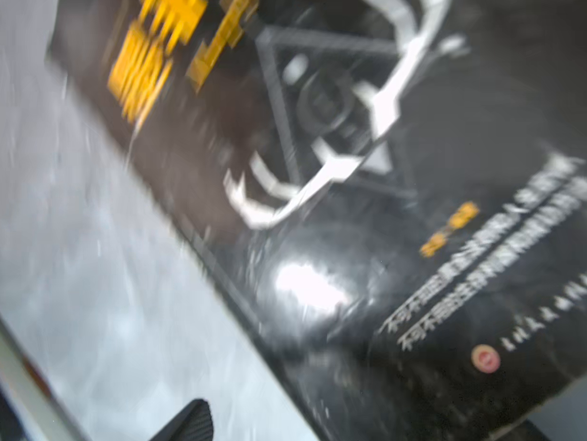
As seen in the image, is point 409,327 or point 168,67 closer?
point 409,327

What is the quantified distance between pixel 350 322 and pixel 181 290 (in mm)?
86

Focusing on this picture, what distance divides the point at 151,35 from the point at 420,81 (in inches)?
4.09

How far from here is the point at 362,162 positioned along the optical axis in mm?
89

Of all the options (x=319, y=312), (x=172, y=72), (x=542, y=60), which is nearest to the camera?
(x=542, y=60)

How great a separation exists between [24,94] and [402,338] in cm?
23.1

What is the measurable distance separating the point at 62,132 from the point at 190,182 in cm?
10.4

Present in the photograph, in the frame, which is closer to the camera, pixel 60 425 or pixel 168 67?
pixel 168 67

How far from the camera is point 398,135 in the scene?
8.4 centimetres

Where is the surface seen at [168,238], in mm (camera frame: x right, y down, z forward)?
(-53, 8, 154)

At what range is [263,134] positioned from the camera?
10.8cm

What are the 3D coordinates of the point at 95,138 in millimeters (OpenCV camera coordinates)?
(-94, -37, 177)

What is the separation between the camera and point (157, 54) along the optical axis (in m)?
0.132

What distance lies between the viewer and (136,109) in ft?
0.472

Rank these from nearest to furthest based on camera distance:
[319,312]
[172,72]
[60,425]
[319,312]
[172,72]
[60,425]

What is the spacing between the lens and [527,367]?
6.8cm

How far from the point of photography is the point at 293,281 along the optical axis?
0.338ft

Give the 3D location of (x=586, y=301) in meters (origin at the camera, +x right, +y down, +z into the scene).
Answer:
(0.066, 0.017, 0.062)

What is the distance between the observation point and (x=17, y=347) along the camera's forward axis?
21.4 centimetres

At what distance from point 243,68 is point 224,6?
0.066ft

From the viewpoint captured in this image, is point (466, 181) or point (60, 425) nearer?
point (466, 181)

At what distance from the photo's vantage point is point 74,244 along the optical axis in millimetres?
187

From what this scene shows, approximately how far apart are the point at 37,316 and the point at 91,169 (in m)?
0.088
